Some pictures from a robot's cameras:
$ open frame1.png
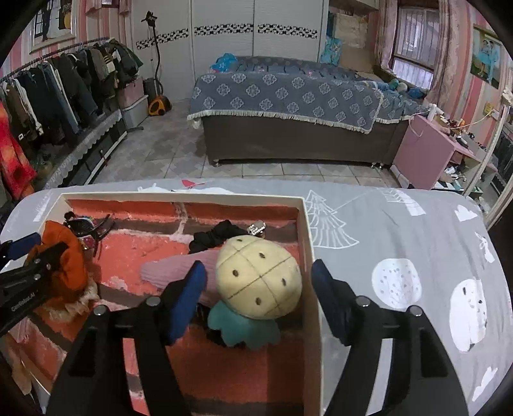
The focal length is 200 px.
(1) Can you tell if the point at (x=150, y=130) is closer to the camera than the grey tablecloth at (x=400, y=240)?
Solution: no
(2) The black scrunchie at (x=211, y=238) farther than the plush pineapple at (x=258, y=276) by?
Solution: Compared with the plush pineapple at (x=258, y=276), the black scrunchie at (x=211, y=238) is farther from the lens by 0.06 m.
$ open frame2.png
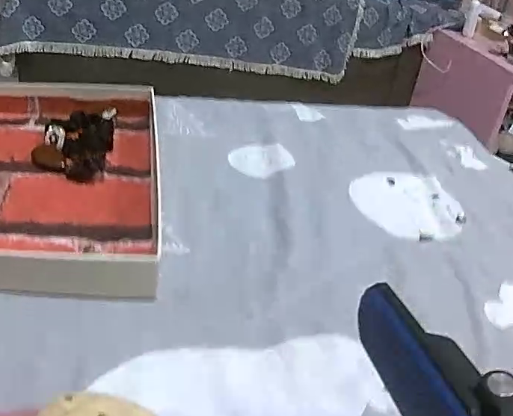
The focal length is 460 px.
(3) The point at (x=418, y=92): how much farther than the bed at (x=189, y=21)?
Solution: Depth-wise, the point at (x=418, y=92) exceeds the bed at (x=189, y=21) by 0.45 m.
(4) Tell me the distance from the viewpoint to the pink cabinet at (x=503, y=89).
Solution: The estimated depth of the pink cabinet at (x=503, y=89) from the camera is 1.49 m.
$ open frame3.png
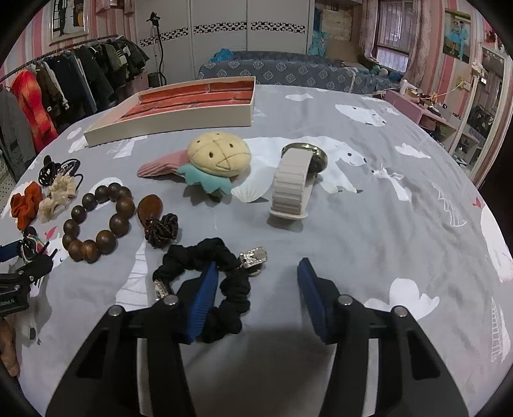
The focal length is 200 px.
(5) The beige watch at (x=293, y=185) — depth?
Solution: The beige watch at (x=293, y=185) appears at a camera distance of 0.13 m.
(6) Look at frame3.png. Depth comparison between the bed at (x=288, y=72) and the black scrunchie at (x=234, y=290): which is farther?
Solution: Comparing the bed at (x=288, y=72) with the black scrunchie at (x=234, y=290), the object at greater depth is the bed.
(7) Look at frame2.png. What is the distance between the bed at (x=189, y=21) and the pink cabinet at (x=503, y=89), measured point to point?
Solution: Straight-line distance, the bed at (x=189, y=21) to the pink cabinet at (x=503, y=89): 1.17 m.
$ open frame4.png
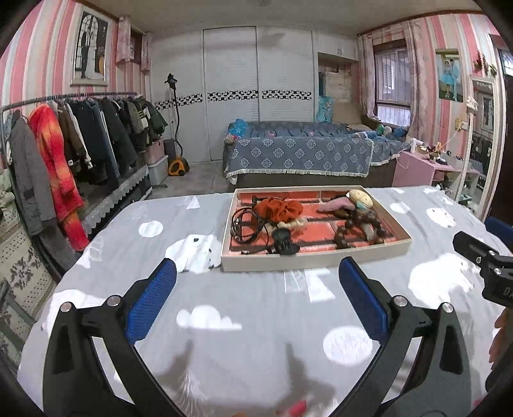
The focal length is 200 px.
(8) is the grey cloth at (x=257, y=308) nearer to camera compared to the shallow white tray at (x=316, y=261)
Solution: yes
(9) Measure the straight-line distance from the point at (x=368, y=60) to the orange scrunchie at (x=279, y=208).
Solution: In the real scene, the point at (x=368, y=60) and the orange scrunchie at (x=279, y=208) are separated by 3.77 m, point to point.
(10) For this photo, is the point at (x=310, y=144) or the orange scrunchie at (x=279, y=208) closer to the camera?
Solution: Looking at the point at (x=310, y=144) and the orange scrunchie at (x=279, y=208), what sits nearer the lens is the orange scrunchie at (x=279, y=208).
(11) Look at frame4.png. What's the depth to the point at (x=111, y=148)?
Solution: Relative to the camera, the point at (x=111, y=148) sits at a depth of 1.31 m.
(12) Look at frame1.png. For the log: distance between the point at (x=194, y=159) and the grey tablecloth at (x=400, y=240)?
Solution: The real-world distance between the point at (x=194, y=159) and the grey tablecloth at (x=400, y=240) is approximately 1.64 m.
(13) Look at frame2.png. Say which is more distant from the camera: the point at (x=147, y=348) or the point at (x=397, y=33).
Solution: Of the point at (x=147, y=348) and the point at (x=397, y=33), the one sitting further away is the point at (x=397, y=33).
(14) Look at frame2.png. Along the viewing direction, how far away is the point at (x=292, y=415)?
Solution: Measured from the camera, the point at (x=292, y=415) is 0.22 m away.
